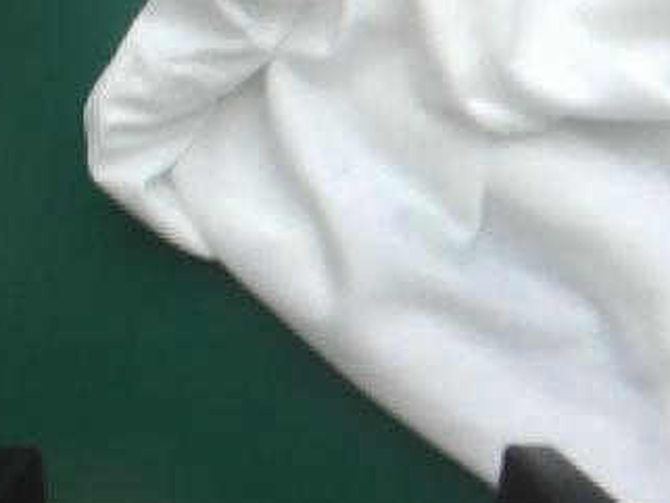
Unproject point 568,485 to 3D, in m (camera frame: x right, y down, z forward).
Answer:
(0.024, 0.024, 0.107)

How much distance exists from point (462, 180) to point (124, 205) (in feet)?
0.380

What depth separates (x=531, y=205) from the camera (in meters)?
0.350

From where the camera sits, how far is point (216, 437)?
355mm

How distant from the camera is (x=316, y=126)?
36.4 centimetres

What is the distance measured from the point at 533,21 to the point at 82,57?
16.5 centimetres

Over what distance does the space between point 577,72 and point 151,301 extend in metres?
0.167

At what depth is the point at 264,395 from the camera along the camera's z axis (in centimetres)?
35.5

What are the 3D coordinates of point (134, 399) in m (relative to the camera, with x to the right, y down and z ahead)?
(-0.071, 0.052, 0.361)

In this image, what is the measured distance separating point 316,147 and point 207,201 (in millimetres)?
43

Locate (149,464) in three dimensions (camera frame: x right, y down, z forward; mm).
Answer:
(-65, 74, 356)

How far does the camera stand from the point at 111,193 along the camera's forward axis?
345 millimetres

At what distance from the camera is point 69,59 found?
1.262 feet

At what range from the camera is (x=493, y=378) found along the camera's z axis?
342 mm

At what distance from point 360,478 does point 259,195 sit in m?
0.103

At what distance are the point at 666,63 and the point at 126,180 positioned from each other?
18.5 centimetres

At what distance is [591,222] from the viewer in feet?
1.137

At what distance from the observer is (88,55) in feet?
1.260
